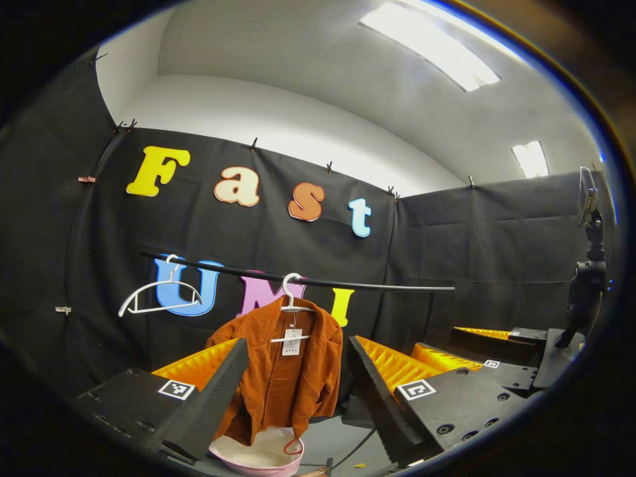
the point at (307,132) depth estimate:
1666mm
the point at (428,248) distance to camera:
1088mm
the point at (370,91) depth (from camera):
1611mm
the point at (338,326) distance from the point at (428,248):
808mm
d(the point at (415,242), the point at (186,223)):
1243mm
the point at (415,242) vs the point at (393,179) farther:
the point at (393,179)
how much farther the point at (186,223) is than the point at (338,326):
269mm
